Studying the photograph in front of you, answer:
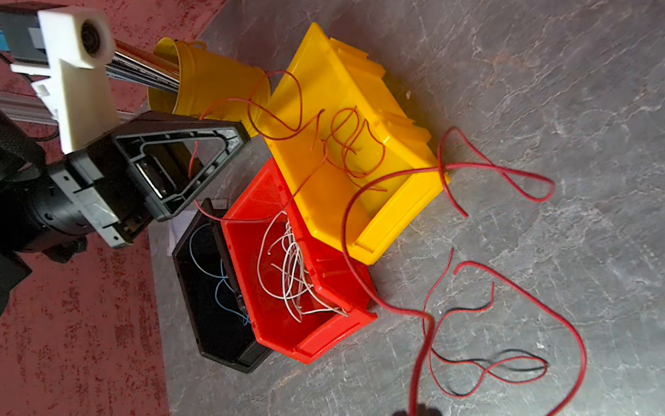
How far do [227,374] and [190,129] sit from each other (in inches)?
17.76

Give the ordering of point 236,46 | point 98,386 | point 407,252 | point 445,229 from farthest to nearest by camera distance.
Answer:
point 98,386, point 236,46, point 407,252, point 445,229

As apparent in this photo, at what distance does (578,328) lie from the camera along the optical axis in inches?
10.33

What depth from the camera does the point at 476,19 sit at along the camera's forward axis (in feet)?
1.073

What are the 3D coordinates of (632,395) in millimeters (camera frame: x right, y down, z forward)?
(211, 124, 235)

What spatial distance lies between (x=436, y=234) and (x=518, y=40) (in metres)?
0.173

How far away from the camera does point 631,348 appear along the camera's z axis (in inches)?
9.29

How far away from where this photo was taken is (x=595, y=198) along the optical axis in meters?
0.254

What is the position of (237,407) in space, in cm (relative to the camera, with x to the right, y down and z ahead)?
(-13.4, 27.8, 61.7)

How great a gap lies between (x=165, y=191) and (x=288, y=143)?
14.2 centimetres

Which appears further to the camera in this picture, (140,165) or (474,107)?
(474,107)

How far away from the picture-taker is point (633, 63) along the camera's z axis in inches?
9.30

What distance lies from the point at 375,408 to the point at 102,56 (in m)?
0.375

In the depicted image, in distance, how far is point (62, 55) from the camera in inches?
11.00

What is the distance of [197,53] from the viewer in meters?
0.501

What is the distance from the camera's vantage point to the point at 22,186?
33.6cm

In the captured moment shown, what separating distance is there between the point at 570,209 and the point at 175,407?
758 mm

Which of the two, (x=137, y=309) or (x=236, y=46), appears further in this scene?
(x=137, y=309)

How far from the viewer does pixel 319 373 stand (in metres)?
0.481

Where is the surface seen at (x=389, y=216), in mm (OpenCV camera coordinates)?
(54, 7, 350)

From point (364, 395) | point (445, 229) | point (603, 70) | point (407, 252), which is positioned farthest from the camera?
point (364, 395)

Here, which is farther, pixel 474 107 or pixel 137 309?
pixel 137 309

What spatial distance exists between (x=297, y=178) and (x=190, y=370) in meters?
0.487
